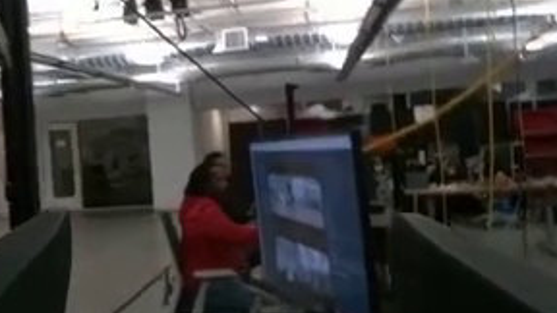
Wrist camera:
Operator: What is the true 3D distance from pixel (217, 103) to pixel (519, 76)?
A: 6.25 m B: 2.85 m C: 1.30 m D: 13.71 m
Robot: B: 2.85 m
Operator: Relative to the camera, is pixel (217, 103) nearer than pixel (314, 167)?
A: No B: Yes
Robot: A: No
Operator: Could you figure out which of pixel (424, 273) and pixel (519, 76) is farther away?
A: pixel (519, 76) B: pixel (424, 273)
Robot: A: pixel (519, 76)
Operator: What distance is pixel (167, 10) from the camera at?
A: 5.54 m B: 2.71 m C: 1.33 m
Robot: A: 5.54 m
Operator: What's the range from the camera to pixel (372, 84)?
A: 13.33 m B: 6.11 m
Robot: B: 6.11 m
